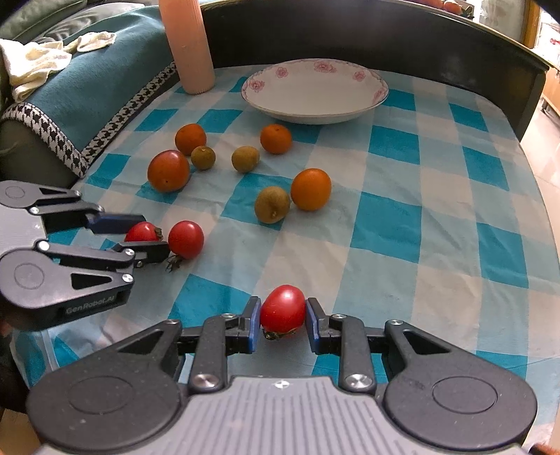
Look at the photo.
Prompt: From the camera, how far is the blue checked cloth seen at (432, 231), in millimeters? Answer in JSON.
Response: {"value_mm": 182}

Prompt: Would you say the orange fruit seen at (310, 191) is wider than 58 mm? Answer in JSON.
Response: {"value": false}

Prompt: What's the grasp width for the brown round fruit seen at (273, 201), in millimeters? Answer in JSON.
Response: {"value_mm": 27}

